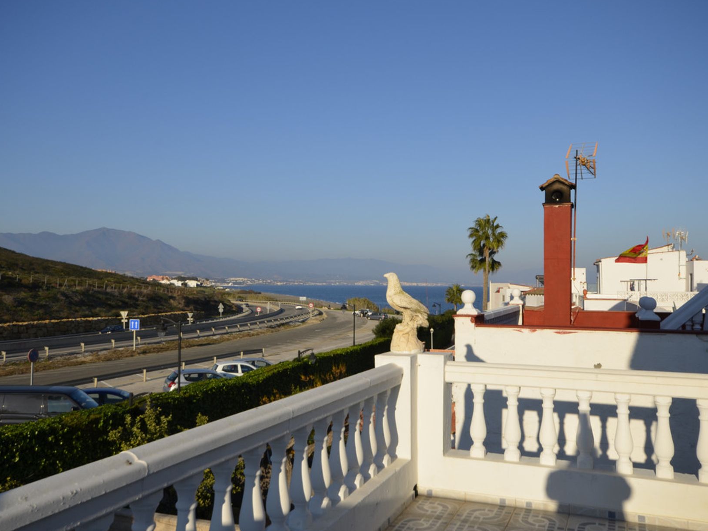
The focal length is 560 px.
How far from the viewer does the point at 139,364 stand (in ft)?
129

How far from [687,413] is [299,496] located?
7054 millimetres

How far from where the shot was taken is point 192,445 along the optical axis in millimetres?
2453

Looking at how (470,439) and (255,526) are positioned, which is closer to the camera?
(255,526)

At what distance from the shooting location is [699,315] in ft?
29.2

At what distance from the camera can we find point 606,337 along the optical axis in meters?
9.37

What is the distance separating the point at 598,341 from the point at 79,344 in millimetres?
49947

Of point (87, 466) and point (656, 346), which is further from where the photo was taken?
point (656, 346)

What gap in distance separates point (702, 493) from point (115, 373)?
3520cm

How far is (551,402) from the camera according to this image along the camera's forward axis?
4.87m

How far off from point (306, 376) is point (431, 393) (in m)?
21.2

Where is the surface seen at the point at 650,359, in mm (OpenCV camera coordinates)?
(4663, 1484, 8878)

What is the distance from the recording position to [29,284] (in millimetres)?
67498

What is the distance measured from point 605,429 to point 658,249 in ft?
112

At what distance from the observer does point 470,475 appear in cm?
522

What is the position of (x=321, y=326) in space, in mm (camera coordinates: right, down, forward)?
(-4317, 8171, 75558)

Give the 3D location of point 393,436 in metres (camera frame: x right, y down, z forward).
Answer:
(0.36, 1.58, 5.18)

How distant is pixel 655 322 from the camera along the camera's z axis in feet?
32.9

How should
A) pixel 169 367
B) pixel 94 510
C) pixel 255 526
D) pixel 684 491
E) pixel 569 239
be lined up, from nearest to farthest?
pixel 94 510 < pixel 255 526 < pixel 684 491 < pixel 569 239 < pixel 169 367

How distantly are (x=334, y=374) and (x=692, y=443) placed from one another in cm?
2140

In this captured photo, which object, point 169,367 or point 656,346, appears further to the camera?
point 169,367

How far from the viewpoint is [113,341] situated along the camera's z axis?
157 feet

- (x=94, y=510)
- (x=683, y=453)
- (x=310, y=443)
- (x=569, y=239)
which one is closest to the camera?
(x=94, y=510)
